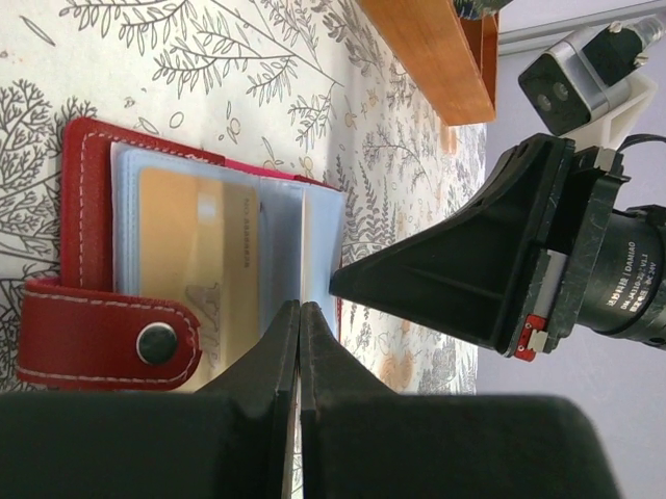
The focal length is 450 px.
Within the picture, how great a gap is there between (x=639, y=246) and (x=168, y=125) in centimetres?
20.2

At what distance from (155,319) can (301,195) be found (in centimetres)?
10.3

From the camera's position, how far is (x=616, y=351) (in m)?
0.624

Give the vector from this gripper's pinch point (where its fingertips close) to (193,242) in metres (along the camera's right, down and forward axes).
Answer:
(-0.033, -0.022, -0.011)

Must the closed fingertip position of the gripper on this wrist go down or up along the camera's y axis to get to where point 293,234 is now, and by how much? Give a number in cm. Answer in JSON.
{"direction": "up", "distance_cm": 2.7}

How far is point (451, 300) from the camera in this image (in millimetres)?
216

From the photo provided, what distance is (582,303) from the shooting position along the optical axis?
0.634ft

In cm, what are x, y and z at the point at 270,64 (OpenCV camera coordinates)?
(-2.7, -7.9, 19.1)

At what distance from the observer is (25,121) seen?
0.335 feet

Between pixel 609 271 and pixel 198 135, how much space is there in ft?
0.594

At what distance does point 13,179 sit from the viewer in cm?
10.0

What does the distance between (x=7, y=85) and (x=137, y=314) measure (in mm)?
61

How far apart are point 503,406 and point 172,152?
0.422 feet

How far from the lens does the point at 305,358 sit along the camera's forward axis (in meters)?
0.096

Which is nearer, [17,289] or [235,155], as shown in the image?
[17,289]

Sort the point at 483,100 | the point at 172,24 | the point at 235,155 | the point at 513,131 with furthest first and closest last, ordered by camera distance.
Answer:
the point at 513,131
the point at 483,100
the point at 235,155
the point at 172,24

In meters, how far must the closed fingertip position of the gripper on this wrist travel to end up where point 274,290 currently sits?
0.038

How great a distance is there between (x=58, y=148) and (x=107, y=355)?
2.13 inches

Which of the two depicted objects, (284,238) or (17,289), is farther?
(284,238)

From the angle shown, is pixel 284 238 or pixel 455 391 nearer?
pixel 284 238

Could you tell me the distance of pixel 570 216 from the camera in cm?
20.1

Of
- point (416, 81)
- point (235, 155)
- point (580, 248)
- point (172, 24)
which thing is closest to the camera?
point (172, 24)

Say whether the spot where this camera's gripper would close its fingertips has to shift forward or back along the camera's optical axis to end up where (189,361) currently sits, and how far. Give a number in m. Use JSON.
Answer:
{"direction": "back", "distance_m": 0.034}

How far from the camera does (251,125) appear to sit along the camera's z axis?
0.180 metres

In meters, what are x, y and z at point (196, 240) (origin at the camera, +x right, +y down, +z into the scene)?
(-0.043, -0.003, 0.139)

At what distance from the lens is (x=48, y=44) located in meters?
0.107

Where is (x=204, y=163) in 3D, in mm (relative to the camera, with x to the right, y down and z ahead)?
(-42, -28, 145)
